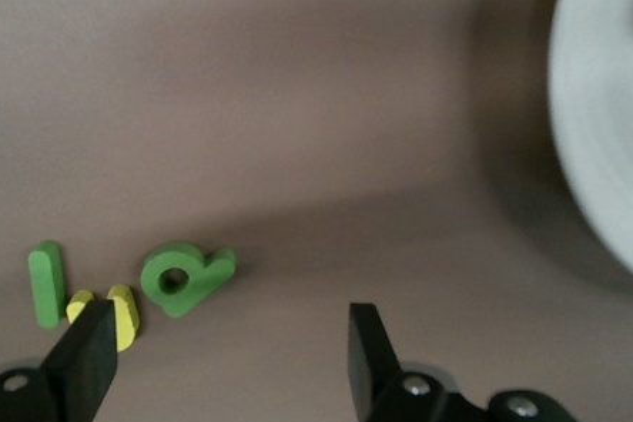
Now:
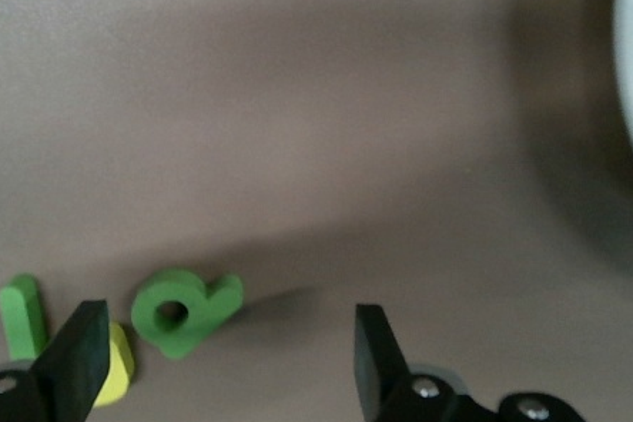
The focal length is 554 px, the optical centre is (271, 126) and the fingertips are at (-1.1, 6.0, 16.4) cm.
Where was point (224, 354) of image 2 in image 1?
[218, 313]
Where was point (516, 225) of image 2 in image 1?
[464, 209]
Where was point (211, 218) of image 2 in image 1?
[211, 197]
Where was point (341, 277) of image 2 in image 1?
[320, 253]
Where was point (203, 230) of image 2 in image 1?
[204, 207]
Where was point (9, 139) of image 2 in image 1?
[43, 125]
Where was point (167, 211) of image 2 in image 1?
[175, 191]
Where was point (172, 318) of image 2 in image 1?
[174, 283]
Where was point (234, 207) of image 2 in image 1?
[232, 189]
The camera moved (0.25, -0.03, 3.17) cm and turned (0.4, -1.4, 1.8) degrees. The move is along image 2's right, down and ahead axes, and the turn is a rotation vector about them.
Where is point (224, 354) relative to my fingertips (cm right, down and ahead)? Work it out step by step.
Match in image 1: (218, 313)
Lens distortion: small
Corrected for the turn = (218, 313) rotated by (-0.4, 1.4, -1.8) degrees = (237, 318)
Parallax in y = 318 - 354 = -36 px
Pixels from centre = 318 - 126 = 192 px
Depth = (focal length * move down - pixels from centre * move ahead) / parallax = (554 * (-0.03) - 192 * 3.17) / (-36) = (-16.62 - 608.64) / (-36) = -625.26 / (-36) = 17.4 cm
Right of the camera = (x - centre x) * depth / focal length = (224 - 271) * 17.4 / 554 = -1.5 cm
Down from the camera = (y - centre y) * depth / focal length = (354 - 126) * 17.4 / 554 = 7.2 cm
From the fingertips = (right, down, depth) - fingertips = (-1.5, 7.2, 17.4) - (-1.1, 6.0, 16.4) = (-0.4, 1.2, 1.0) cm
Would closing now pinch that exact spot? maybe
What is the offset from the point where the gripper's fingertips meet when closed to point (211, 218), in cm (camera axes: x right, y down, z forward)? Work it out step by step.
Match in image 1: (211, 197)
Lens distortion: small
Corrected for the turn = (211, 197) rotated by (-0.4, 1.4, -1.8) degrees = (227, 202)
Parallax in x = 227 - 211 = 16 px
Pixels from centre = 227 - 271 = -44 px
Depth = (focal length * move right - pixels from centre * move ahead) / parallax = (554 * 0.25 - (-44) * 3.17) / 16 = (138.5 - (-139.48)) / 16 = 277.98 / 16 = 17.4 cm
Right of the camera = (x - centre x) * depth / focal length = (211 - 271) * 17.4 / 554 = -1.9 cm
Down from the camera = (y - centre y) * depth / focal length = (218 - 126) * 17.4 / 554 = 2.9 cm
From the fingertips = (right, down, depth) - fingertips = (-1.9, 2.9, 17.4) - (-1.1, 6.0, 16.4) = (-0.8, -3.1, 1.0) cm
Would closing now pinch that exact spot? no
